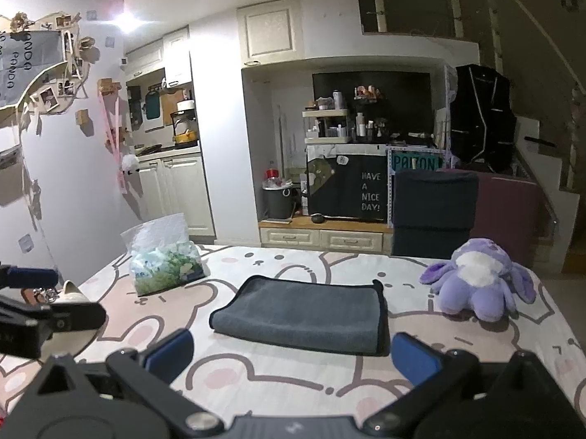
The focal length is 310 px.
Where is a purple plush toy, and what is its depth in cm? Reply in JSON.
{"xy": [473, 279], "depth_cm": 50.6}
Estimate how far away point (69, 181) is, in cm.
92.7
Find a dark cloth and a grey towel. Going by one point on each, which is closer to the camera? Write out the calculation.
Dark cloth: at (482, 115), depth ≈ 155.4 cm
Grey towel: at (269, 311), depth ≈ 57.7 cm
Compare the depths: 57.7 < 155.4
Closer: grey towel
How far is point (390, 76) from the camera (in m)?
2.014
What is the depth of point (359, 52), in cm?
164.5
